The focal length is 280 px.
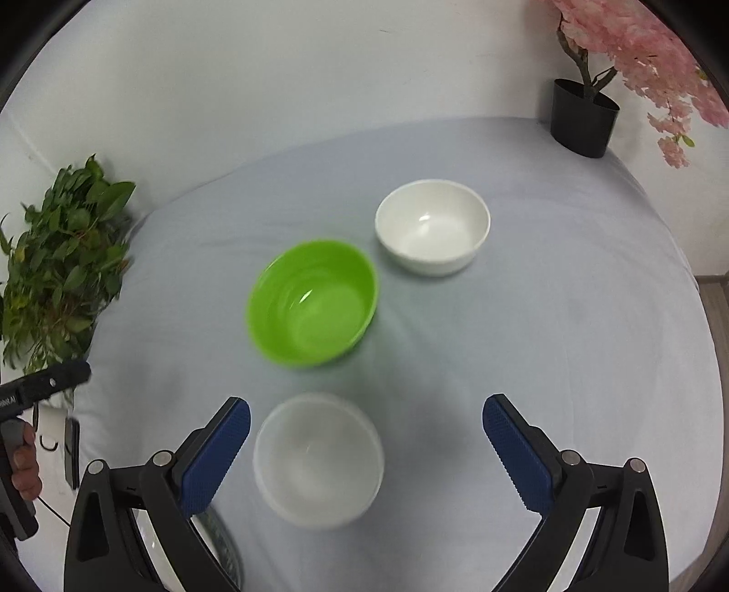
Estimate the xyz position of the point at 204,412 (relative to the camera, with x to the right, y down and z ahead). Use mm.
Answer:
(-175, 106, 254)

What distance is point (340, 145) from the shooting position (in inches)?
17.62

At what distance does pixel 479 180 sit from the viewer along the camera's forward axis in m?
0.332

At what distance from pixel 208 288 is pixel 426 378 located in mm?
297

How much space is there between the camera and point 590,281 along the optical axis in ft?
0.759

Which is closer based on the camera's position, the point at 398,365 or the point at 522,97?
the point at 398,365

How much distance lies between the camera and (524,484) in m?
0.064

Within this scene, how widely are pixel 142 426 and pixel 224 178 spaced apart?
496 millimetres

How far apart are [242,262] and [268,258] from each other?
0.139 feet

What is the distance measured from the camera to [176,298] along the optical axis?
34.5 centimetres

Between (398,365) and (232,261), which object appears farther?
(232,261)

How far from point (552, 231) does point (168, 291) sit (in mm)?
537

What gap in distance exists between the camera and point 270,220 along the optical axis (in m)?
0.374

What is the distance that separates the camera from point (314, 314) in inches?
10.91

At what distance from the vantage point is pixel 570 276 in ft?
0.789

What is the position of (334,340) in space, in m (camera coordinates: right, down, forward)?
(-0.030, 0.024, 0.260)

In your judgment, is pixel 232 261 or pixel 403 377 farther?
pixel 232 261

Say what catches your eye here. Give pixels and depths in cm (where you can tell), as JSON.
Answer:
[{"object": "black pot", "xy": [584, 117]}, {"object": "small white bowl", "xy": [433, 226], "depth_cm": 30.6}, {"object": "larger white bowl", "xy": [319, 460], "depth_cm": 21.3}, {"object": "green bowl", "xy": [313, 303], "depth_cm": 28.3}, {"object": "leafy green plant", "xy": [59, 269]}]
